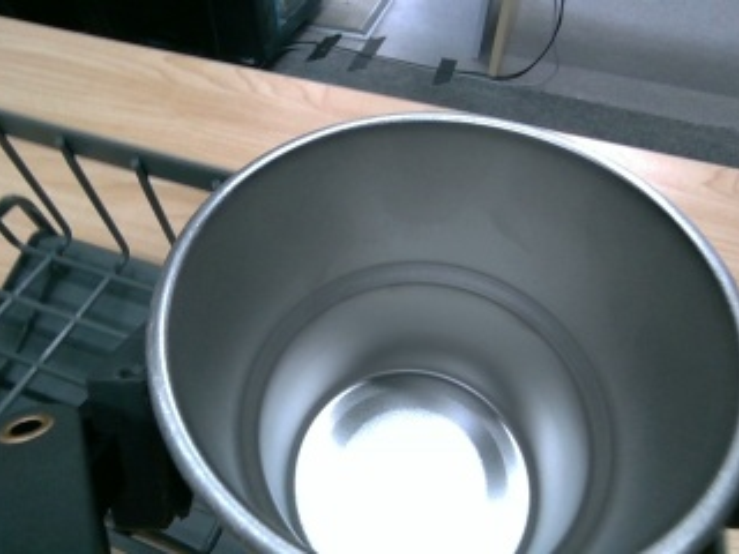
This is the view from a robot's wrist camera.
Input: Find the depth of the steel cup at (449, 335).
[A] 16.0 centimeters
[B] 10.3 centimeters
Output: B
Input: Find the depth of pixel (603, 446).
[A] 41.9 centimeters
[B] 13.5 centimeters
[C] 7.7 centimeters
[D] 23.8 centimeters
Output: C
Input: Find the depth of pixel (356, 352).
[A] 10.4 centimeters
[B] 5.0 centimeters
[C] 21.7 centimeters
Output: A
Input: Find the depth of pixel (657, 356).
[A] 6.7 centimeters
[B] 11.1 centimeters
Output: A
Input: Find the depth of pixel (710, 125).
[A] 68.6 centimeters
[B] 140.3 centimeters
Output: B
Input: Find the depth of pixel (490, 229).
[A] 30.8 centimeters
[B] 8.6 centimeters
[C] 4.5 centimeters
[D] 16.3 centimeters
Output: B
